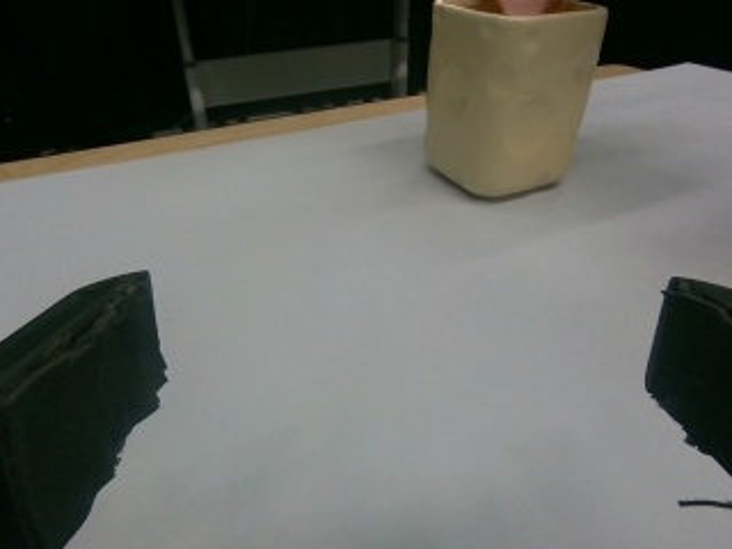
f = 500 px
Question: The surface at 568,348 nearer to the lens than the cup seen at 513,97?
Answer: Yes

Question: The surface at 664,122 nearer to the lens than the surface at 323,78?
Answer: Yes

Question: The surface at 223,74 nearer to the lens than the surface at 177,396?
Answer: No

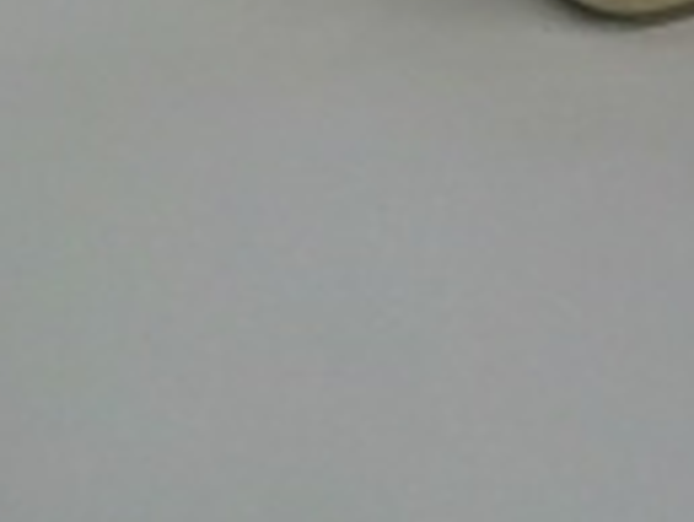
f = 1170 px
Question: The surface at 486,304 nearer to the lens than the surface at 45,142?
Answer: Yes

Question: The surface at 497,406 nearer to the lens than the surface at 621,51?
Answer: Yes

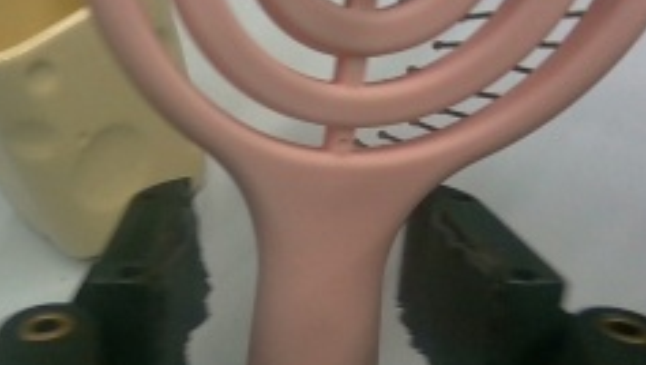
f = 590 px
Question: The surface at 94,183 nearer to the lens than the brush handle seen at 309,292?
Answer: No

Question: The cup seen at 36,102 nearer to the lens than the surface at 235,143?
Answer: No

